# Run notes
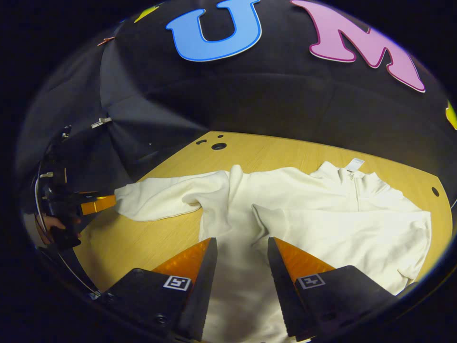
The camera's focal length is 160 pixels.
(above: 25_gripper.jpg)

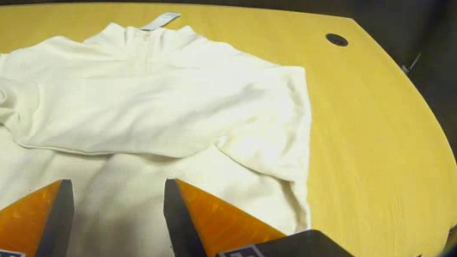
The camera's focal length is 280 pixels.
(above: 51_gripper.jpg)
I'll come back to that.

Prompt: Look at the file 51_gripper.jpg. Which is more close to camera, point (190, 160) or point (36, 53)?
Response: point (190, 160)

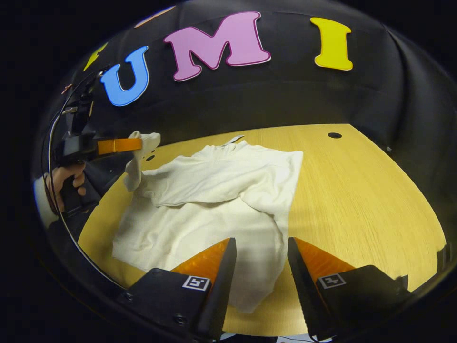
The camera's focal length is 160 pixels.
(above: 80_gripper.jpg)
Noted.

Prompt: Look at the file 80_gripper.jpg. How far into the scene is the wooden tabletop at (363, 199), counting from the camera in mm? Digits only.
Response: 213

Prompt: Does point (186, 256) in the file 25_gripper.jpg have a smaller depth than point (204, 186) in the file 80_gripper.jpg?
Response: yes

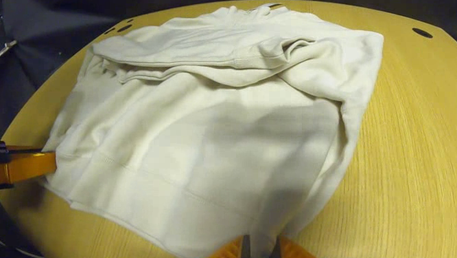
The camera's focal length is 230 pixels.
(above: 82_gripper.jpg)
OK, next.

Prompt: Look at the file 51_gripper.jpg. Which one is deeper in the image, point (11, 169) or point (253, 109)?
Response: point (253, 109)

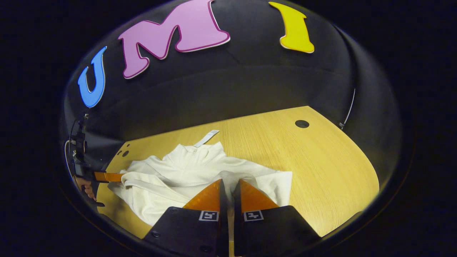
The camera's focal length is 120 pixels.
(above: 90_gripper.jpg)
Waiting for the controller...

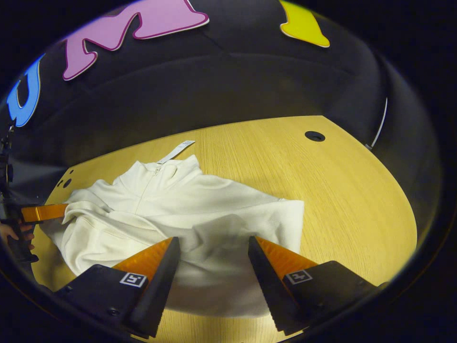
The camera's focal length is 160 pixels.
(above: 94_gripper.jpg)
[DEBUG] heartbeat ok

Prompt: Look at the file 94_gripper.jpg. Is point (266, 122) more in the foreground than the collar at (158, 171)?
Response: no

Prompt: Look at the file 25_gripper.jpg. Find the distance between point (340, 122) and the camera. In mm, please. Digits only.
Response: 372

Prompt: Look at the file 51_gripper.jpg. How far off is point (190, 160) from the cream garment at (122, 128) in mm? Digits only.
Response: 90

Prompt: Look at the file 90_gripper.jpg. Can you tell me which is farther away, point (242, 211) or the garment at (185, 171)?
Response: garment at (185, 171)

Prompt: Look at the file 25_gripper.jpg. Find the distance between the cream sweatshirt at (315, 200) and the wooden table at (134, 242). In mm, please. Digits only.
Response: 396

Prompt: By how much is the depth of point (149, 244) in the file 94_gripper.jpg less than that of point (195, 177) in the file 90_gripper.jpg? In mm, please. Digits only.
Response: 114

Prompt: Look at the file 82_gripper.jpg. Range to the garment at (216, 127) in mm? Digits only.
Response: 217

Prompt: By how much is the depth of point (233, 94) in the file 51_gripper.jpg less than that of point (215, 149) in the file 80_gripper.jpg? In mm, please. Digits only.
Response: 172

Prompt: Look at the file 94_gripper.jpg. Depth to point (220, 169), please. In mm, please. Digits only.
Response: 295

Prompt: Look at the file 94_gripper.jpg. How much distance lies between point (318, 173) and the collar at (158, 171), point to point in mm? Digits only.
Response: 321

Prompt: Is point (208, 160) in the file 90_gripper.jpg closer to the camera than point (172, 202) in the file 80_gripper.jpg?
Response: yes

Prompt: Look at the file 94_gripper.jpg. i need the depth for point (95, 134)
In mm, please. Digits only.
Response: 324

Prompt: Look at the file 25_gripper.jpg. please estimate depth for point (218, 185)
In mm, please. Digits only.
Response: 335

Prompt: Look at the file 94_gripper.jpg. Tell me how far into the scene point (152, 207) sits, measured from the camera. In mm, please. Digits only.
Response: 223

